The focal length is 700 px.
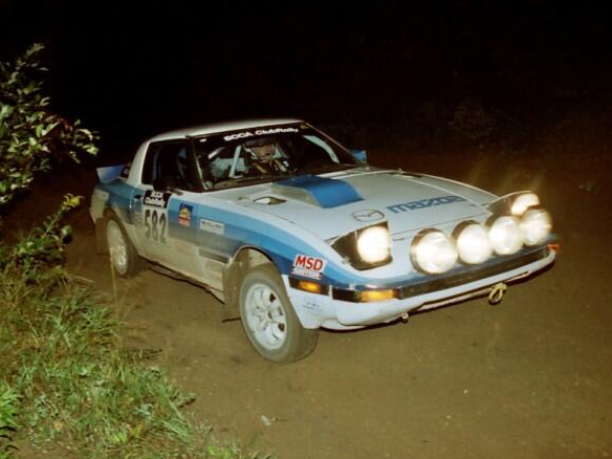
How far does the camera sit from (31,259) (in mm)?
5443

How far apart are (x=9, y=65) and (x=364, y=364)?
12.5 ft

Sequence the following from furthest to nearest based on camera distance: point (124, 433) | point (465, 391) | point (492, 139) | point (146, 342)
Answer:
point (492, 139)
point (146, 342)
point (465, 391)
point (124, 433)

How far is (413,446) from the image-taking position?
3936 mm

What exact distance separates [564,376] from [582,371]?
14 cm

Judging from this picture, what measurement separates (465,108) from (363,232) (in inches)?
357

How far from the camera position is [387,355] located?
199 inches

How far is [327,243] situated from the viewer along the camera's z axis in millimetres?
4457

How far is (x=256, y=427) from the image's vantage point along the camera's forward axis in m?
4.23

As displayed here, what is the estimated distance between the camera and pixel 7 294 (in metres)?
5.01

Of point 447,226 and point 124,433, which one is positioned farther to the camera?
point 447,226

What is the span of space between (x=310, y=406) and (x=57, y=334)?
5.93ft

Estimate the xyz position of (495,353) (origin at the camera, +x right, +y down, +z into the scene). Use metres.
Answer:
(1.33, 0.87, 4.96)

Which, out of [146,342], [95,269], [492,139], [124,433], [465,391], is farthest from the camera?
[492,139]

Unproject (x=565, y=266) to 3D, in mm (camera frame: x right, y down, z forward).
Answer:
(2364, 341, 6487)

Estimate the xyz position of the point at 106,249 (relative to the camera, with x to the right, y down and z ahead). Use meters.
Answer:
(-2.08, 0.21, 7.24)

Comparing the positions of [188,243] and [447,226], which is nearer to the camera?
[447,226]

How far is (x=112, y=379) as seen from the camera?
4.27 metres

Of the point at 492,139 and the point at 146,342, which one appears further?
the point at 492,139

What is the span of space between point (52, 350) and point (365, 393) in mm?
2091

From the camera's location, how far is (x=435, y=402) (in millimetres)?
4396

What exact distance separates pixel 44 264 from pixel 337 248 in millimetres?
2745

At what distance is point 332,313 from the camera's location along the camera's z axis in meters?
4.40
